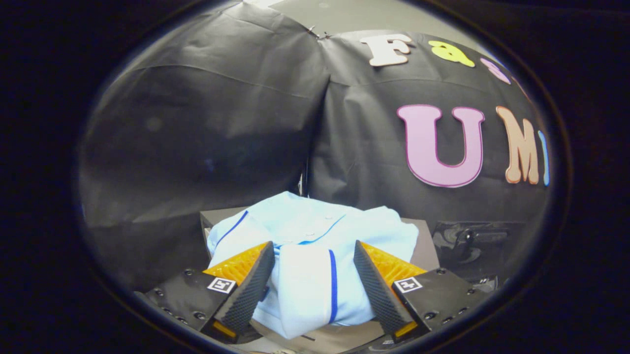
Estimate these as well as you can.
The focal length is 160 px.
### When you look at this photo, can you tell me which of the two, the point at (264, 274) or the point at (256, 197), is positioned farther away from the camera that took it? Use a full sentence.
Measured from the camera, the farther of the point at (264, 274) and the point at (256, 197) is the point at (256, 197).

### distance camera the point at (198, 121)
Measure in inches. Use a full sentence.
The point at (198, 121) is at a depth of 9.6 in.

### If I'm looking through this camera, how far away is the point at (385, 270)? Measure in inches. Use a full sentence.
The point at (385, 270) lies at roughly 3.5 in from the camera.

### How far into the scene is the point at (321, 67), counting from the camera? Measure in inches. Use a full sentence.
The estimated depth of the point at (321, 67) from the camera is 18.0 in.

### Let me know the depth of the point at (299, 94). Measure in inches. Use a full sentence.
By my estimate, the point at (299, 94) is 16.1 in from the camera.

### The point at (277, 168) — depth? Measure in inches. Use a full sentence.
The estimated depth of the point at (277, 168) from the camera is 17.7 in.

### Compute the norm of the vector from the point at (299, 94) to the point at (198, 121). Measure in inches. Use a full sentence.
The segment joining the point at (299, 94) and the point at (198, 121) has a length of 11.7 in.

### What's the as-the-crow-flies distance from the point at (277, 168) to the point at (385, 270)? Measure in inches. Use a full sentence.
The direct distance between the point at (277, 168) and the point at (385, 270) works out to 16.2 in.

